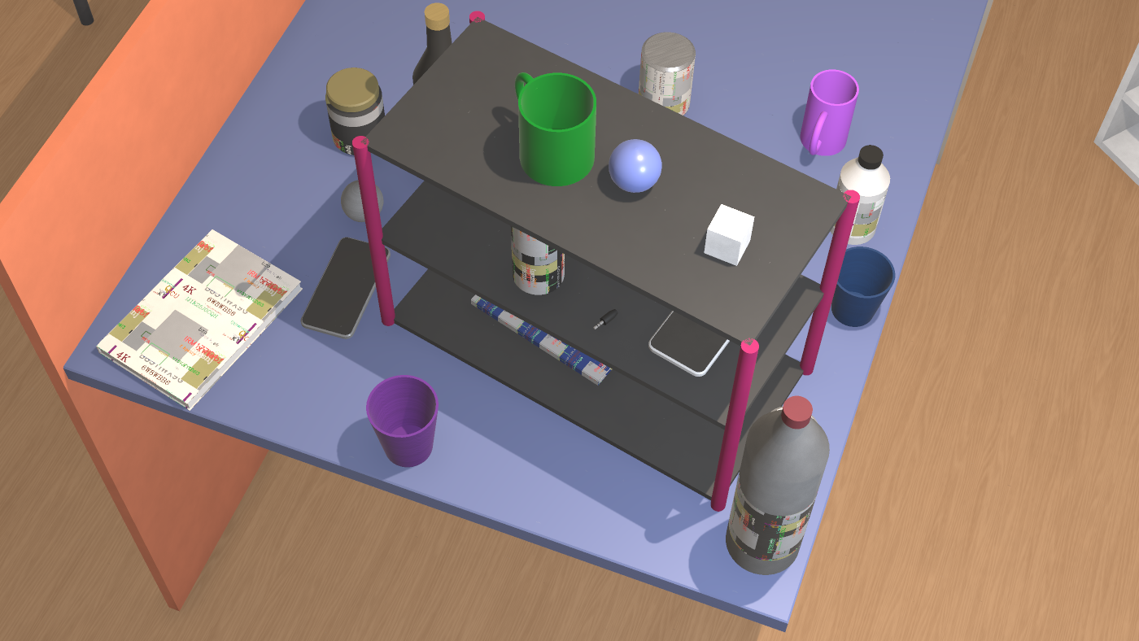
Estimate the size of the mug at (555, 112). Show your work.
Real size ≈ 12.0 cm
Edges: (555, 72), (555, 185)
Size in pixels = 185 - 72 = 113 px
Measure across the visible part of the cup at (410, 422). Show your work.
Real size ≈ 10.7 cm
Edges: (388, 378), (427, 457)
Size in pixels = sqrt((427 - 388)^2 + (457 - 378)^2) = 88 px
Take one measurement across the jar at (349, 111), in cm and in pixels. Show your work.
Real size ≈ 7.4 cm
Edges: (329, 115), (383, 105)
Size in pixels = sqrt((383 - 329)^2 + (115 - 105)^2) = 55 px
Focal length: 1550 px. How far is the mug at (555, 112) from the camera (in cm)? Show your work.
Distance from the camera = focal length * real size / size in pixels = 1550 * 12.0 / 113 = 164.6 cm
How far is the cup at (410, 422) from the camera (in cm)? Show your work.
Distance from the camera = focal length * real size / size in pixels = 1550 * 10.7 / 88 = 188.5 cm
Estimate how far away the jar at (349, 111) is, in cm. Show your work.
Distance from the camera = focal length * real size / size in pixels = 1550 * 7.4 / 55 = 208.5 cm
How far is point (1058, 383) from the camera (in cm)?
284.4
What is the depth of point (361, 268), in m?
2.030
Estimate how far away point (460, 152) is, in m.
1.692
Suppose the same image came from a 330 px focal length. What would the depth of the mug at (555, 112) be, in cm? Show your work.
Distance from the camera = focal length * real size / size in pixels = 330 * 12.0 / 113 = 35.0 cm
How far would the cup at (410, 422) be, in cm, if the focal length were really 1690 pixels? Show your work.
Distance from the camera = focal length * real size / size in pixels = 1690 * 10.7 / 88 = 205.5 cm
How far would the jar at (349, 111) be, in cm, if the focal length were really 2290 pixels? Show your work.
Distance from the camera = focal length * real size / size in pixels = 2290 * 7.4 / 55 = 308.1 cm
